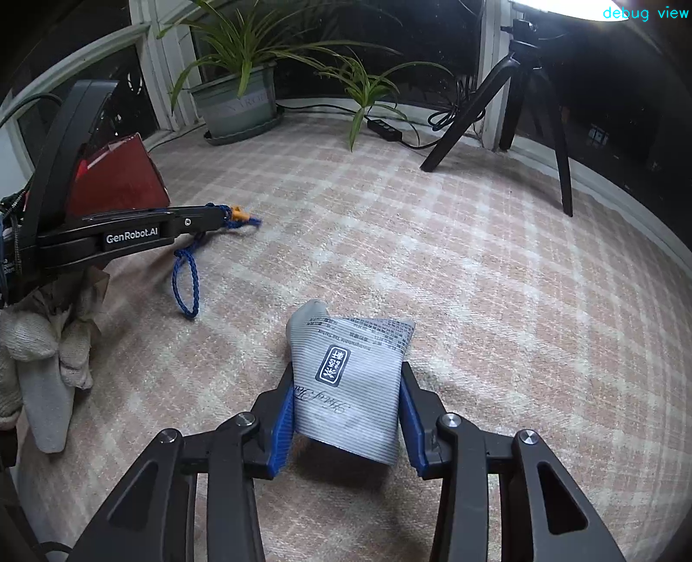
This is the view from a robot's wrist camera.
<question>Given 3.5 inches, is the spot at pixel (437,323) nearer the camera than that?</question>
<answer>No.</answer>
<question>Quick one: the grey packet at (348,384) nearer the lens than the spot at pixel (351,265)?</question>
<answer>Yes.</answer>
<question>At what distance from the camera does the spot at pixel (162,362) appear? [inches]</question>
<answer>Roughly 5.5 inches.</answer>
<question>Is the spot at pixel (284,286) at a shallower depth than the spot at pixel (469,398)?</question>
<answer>No.</answer>
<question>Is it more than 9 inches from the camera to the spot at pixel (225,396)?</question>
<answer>No.</answer>
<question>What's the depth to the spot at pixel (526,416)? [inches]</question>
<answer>Roughly 4.3 inches.</answer>
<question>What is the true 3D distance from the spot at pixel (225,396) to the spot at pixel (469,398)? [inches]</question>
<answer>Roughly 5.0 inches.</answer>
